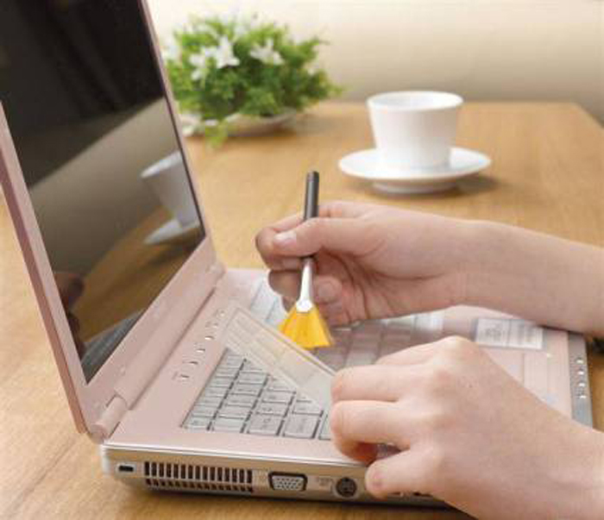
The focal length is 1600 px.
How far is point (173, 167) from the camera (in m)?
1.260
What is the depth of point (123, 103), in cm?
118.2
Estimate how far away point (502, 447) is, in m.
0.954
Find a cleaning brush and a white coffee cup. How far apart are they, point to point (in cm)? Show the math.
Cleaning brush: at (305, 306), depth ≈ 117.3 cm
White coffee cup: at (414, 128), depth ≈ 160.1 cm
Offset across the image ≈ 20.0 cm
Depth offset = 160.1 − 117.3 = 42.8 cm
Straight-line distance = √(offset across the image² + depth offset²) = √(20.0² + 42.8²) = 47.2 cm
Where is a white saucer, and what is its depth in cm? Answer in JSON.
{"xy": [414, 176], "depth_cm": 158.1}
